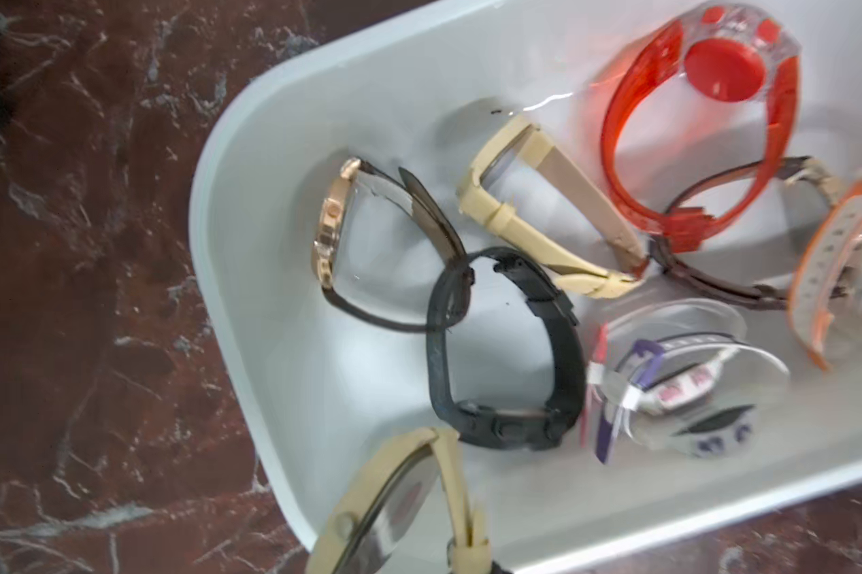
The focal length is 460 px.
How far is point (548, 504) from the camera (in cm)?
16.8
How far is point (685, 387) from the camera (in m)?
0.171
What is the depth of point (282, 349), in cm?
16.1
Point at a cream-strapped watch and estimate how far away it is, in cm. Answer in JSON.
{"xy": [585, 278], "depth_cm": 17.0}
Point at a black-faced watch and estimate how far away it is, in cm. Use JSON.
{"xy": [494, 428], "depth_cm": 16.2}
